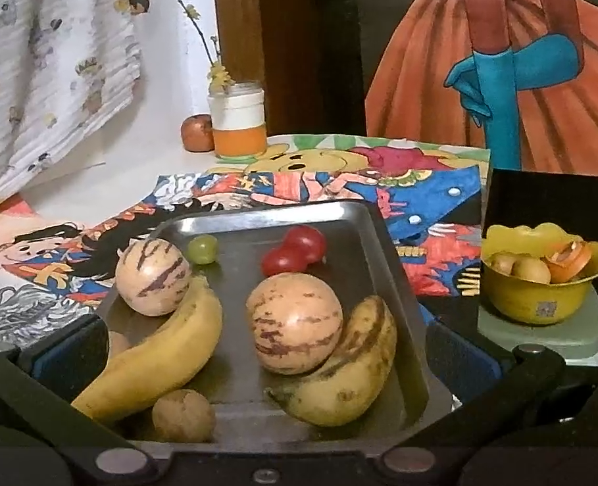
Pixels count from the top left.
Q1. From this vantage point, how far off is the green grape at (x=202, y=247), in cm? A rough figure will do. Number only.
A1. 39

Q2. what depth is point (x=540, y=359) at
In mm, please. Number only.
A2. 83

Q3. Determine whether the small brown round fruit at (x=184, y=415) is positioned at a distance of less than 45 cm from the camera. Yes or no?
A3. Yes

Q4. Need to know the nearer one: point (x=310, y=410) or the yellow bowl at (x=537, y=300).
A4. point (x=310, y=410)

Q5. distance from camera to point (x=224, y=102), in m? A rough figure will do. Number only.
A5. 0.67

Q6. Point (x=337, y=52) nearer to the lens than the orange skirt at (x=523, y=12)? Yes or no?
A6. No

